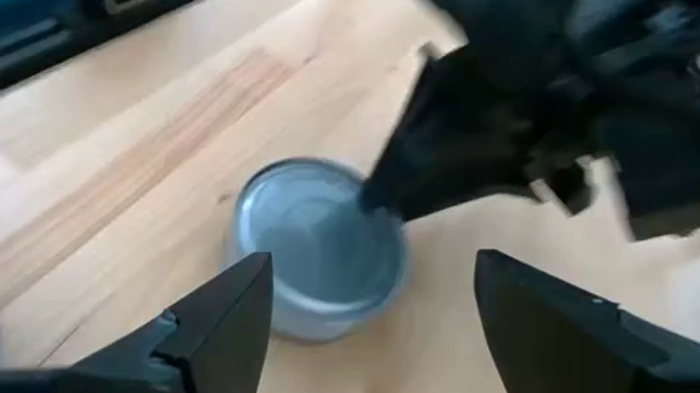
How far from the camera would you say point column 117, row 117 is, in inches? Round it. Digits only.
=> 10
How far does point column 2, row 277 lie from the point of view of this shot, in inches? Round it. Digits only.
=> 7
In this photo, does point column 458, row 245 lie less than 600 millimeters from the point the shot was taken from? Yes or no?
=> Yes.
